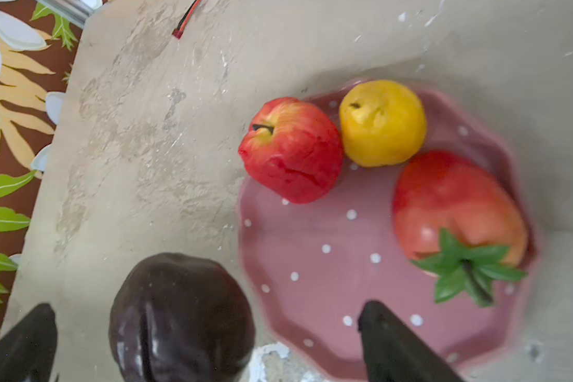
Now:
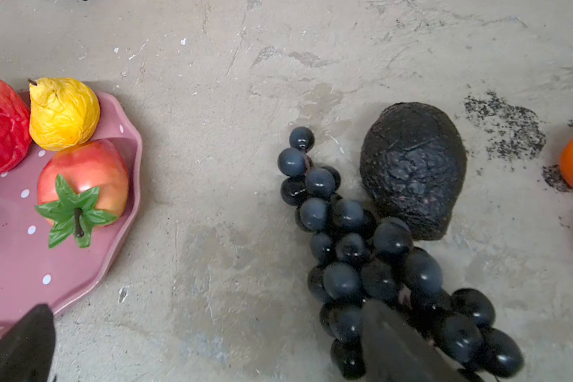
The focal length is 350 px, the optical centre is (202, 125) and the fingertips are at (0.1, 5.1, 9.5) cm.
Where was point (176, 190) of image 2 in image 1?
out of view
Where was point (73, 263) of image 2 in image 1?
[455, 311]
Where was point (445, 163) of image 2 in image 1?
out of view
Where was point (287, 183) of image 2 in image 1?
out of view
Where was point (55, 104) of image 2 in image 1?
[381, 122]
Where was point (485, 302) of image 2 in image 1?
out of view
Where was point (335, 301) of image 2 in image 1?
out of view
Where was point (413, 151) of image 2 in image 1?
out of view
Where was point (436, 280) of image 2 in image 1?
out of view
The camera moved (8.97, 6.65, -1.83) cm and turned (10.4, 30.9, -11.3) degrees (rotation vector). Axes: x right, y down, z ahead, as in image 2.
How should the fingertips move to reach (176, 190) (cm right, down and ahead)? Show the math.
Match in image 1: out of view, so can't triangulate
Depth by eye ~ 27.1 cm
Right of the camera ~ -2.1 cm
Down from the camera ~ 4.7 cm
From the fingertips = (right, down, depth) - fingertips = (-2.1, 4.7, 27.1) - (0.1, 5.1, 9.5) = (-2.2, -0.4, 17.6) cm
Between the fingers? no
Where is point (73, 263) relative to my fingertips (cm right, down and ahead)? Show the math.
Match in image 1: (455, 311)
Lens distortion: small
Corrected for the turn = (455, 311) rotated by (-10.4, -30.9, 11.3) degrees = (205, 385)
Shift in x = 205 - 73 = 132 px
Pixels from centre = 205 - 202 = 3 px
Depth = (focal length * move right - pixels from centre * move ahead) / shift = (350 * 8.97 - 3 * (-1.83)) / 132 = (3139.5 - (-5.49)) / 132 = 3144.99 / 132 = 23.8 cm
Right of the camera ~ -8.8 cm
Down from the camera ~ 8.8 cm
From the fingertips = (right, down, depth) - fingertips = (-8.8, 8.8, 23.8) - (0.1, 5.1, 9.5) = (-8.9, 3.7, 14.3) cm
Between the fingers? no
